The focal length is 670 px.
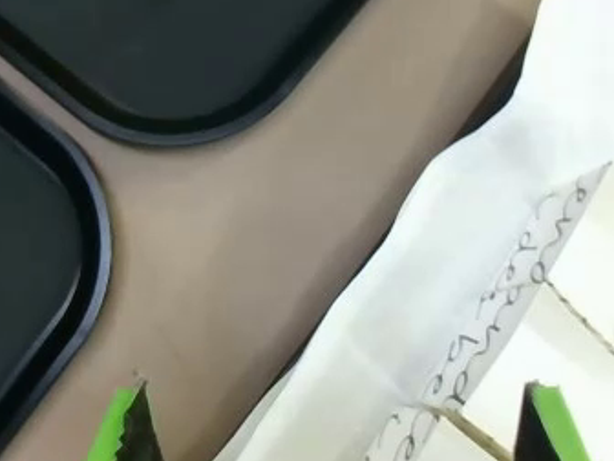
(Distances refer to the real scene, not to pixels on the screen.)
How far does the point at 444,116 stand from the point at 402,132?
0.052ft

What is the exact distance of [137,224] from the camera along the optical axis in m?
0.206

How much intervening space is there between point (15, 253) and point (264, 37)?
0.108 metres

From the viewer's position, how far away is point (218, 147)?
21.2 centimetres

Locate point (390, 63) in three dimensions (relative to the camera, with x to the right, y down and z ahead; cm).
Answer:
(2.8, -5.7, 22.1)

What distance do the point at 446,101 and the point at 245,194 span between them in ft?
0.247

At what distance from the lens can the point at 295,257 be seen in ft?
0.685

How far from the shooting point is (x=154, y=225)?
20.7 centimetres

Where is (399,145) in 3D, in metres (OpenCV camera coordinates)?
(0.031, -0.028, 0.218)

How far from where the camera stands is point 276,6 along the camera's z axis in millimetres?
221

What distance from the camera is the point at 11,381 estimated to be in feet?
0.613

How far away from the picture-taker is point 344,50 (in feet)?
0.730

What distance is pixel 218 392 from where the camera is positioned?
19.9cm

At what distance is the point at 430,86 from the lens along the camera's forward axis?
8.73 inches

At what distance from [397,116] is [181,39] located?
0.077 metres

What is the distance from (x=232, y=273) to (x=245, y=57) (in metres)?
0.072

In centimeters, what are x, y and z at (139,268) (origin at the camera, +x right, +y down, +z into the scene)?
(-5.2, 1.2, 20.4)

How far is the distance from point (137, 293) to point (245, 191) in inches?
1.85
